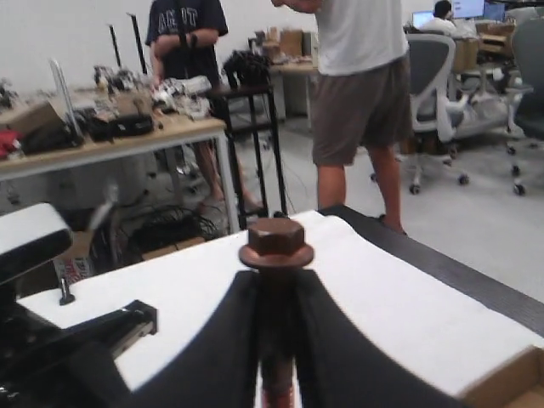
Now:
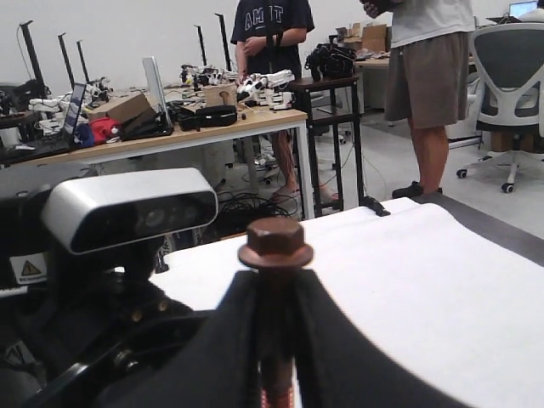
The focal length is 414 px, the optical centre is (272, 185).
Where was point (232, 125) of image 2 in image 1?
[148, 135]
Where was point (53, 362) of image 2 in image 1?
out of view
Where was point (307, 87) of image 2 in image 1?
[224, 94]
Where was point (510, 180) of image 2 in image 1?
[416, 182]
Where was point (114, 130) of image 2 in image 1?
[16, 144]
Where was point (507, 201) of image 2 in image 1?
[414, 202]
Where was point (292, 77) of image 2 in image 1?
[209, 85]
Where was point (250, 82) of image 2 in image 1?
[165, 88]
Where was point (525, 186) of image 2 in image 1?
[429, 187]
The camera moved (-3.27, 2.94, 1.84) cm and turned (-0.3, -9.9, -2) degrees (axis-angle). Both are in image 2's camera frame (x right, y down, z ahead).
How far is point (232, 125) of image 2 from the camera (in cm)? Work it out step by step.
Match in image 1: (148, 135)
Lens distortion: small
Without the rotation = (148, 135) rotated by (0.3, 9.9, 2) degrees = (225, 132)
Parallax in x = 225 − 232 = -7 px, too small to triangulate
Estimated depth ≈ 181.4 cm
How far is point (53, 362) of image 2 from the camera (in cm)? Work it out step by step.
Match in image 1: out of view, so can't triangulate
Estimated depth ≈ 18.5 cm
